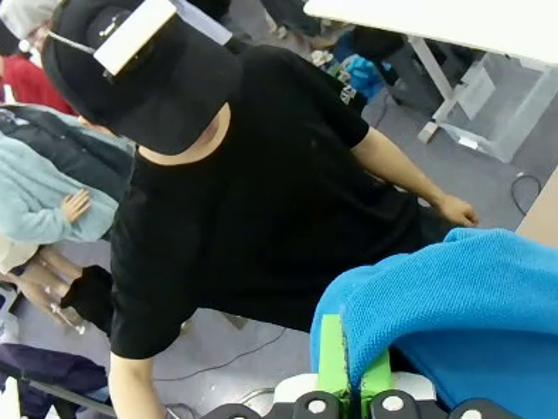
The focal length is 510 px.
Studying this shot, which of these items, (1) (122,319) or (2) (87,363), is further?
(2) (87,363)

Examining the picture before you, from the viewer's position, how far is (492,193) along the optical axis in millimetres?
1951

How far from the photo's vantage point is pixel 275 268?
80.3 centimetres

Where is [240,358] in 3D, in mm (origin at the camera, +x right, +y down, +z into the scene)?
(-191, 698, 2345)

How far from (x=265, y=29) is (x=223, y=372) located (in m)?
2.694

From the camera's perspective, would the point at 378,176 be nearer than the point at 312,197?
No

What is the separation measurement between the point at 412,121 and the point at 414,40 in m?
0.497

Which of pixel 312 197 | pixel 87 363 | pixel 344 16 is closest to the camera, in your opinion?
pixel 312 197

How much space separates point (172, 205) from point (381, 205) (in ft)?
1.220

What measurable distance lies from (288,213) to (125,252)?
0.813 ft

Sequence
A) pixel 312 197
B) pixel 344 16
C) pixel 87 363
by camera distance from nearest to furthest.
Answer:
1. pixel 312 197
2. pixel 344 16
3. pixel 87 363

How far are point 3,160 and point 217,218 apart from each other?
1.287 m

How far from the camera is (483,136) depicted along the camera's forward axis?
6.853 ft

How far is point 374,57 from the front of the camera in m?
2.190

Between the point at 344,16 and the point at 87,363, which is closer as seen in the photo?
the point at 344,16

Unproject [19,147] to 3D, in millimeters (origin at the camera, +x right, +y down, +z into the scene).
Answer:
(-932, -206, 1672)

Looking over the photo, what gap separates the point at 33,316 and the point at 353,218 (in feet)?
13.473

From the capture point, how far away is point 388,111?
2.616m

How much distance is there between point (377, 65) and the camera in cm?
237.0

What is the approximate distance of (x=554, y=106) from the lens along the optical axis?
193.0cm

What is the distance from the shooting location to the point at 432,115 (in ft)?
7.672

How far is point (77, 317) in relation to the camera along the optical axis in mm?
3349

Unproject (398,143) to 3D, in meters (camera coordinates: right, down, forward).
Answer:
(0.579, -0.320, 2.442)
